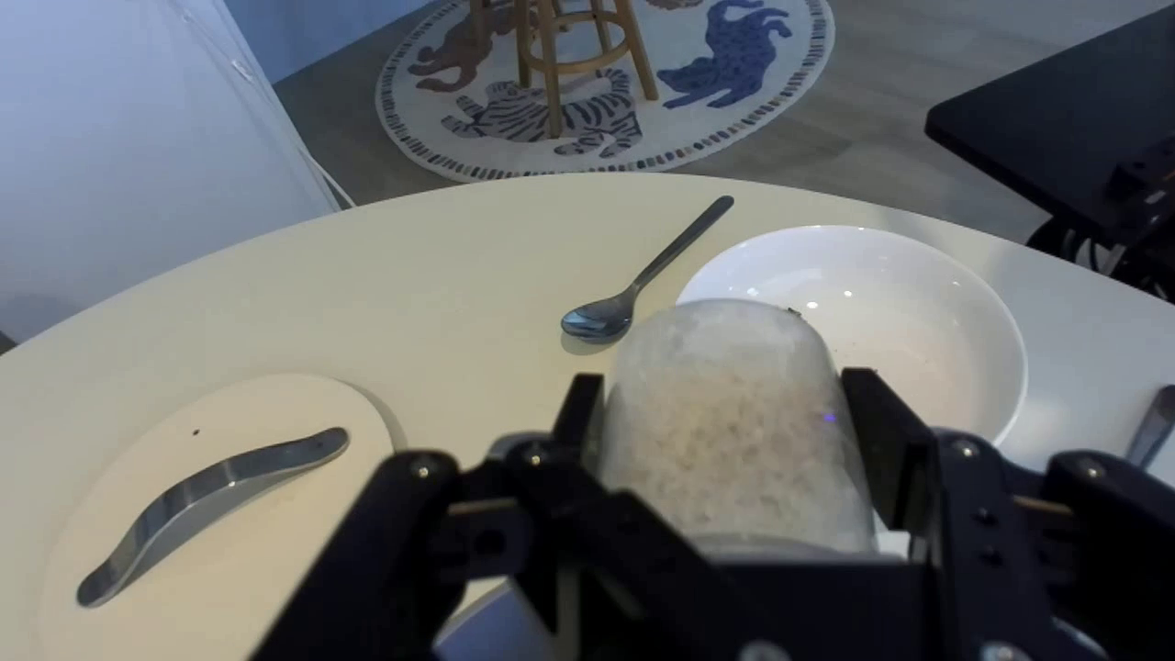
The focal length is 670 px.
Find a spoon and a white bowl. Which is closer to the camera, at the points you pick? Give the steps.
Spoon: at (598, 322), depth: about 44.2 cm
White bowl: at (912, 319), depth: about 39.7 cm
Depths: 39.7 < 44.2
Answer: white bowl
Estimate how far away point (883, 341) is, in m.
0.403
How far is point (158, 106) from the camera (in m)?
1.203
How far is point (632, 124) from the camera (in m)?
1.965
